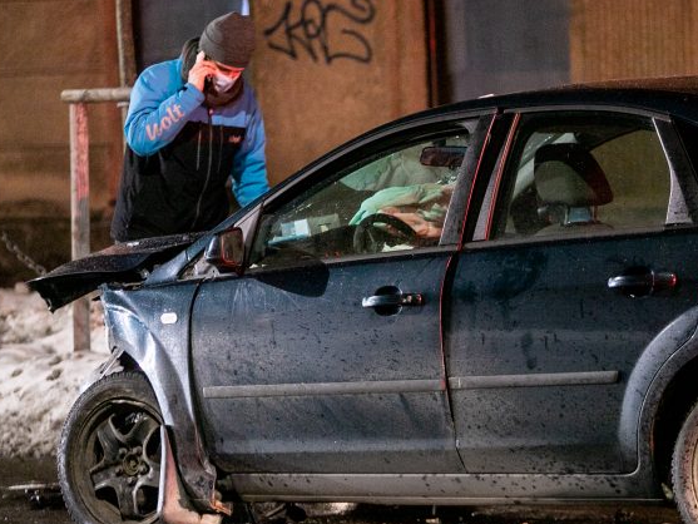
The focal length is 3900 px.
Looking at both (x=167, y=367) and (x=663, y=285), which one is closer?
(x=663, y=285)

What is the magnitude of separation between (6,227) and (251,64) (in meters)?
2.80

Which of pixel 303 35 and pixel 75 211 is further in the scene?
pixel 303 35

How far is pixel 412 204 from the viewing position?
13.2m

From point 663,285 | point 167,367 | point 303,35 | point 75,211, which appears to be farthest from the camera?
point 303,35

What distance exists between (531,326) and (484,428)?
0.46 m

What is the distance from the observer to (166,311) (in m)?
14.0

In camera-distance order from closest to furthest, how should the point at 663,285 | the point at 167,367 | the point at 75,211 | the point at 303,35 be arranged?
the point at 663,285
the point at 167,367
the point at 75,211
the point at 303,35

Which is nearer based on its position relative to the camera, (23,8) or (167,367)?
(167,367)

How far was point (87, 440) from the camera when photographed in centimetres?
1443

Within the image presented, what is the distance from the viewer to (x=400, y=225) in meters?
13.2

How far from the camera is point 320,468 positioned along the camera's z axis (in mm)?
13177

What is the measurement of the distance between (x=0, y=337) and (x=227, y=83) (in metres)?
7.86

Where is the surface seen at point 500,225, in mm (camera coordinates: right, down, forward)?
(487, -119, 12524)

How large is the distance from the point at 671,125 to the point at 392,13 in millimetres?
15726

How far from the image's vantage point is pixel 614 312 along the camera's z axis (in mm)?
11774

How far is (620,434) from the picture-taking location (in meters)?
11.8

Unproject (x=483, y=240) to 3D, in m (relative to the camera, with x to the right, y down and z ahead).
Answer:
(0.43, -0.07, 12.51)

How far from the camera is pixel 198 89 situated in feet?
54.2

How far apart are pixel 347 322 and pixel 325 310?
0.53ft

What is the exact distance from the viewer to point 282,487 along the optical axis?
44.2 ft

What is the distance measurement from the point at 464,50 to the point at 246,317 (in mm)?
14280

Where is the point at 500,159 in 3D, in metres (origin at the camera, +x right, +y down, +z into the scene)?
(0.49, -0.33, 12.65)
